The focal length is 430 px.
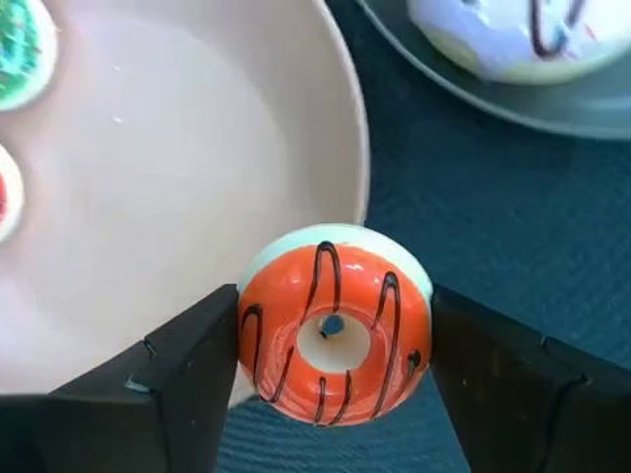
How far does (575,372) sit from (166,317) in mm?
150

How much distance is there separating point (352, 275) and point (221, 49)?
0.362 feet

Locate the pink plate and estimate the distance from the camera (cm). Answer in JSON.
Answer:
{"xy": [171, 197], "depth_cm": 16.8}

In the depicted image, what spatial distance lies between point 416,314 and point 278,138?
0.304ft

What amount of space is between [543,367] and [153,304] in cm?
14.9

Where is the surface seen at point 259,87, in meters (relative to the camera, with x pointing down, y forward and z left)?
(-0.055, 0.157, 0.021)

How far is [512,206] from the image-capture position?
0.516ft

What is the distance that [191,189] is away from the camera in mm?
167

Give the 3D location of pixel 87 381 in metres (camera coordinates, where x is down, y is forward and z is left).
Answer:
(0.021, 0.059, 0.033)

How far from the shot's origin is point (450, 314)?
0.094 m

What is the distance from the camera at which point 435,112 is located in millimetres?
157

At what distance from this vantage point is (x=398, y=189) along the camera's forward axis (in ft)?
0.531

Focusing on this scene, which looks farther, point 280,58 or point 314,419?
point 280,58

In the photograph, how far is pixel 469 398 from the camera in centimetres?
8.7

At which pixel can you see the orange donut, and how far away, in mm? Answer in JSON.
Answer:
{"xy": [331, 327], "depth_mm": 101}

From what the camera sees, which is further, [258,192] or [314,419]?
[258,192]

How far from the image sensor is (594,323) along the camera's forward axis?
15.8cm

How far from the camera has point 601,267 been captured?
0.156 m

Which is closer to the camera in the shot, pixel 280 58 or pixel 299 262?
pixel 299 262
